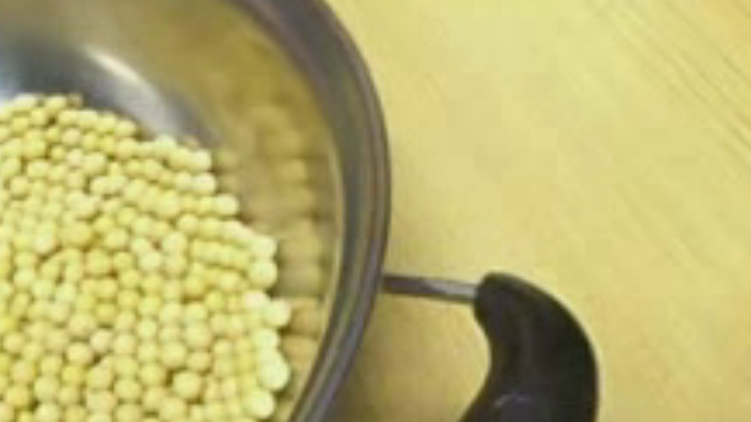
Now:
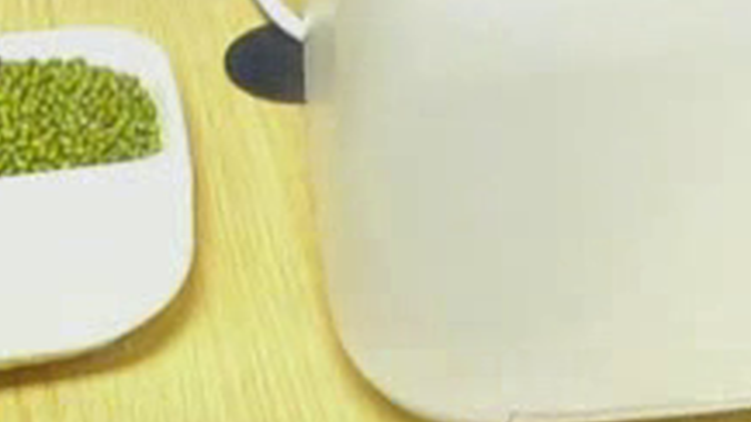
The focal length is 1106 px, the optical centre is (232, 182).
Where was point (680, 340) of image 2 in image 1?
out of view
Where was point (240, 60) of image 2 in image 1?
out of view
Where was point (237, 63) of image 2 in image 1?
out of view
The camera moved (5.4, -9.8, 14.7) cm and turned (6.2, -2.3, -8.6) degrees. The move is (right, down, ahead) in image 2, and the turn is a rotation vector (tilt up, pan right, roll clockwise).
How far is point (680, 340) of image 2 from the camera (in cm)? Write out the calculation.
In image 1: out of view, so can't triangulate
Estimated depth ~ 19.5 cm
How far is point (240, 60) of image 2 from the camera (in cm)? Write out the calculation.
In image 1: out of view, so can't triangulate
Estimated depth ~ 36.3 cm
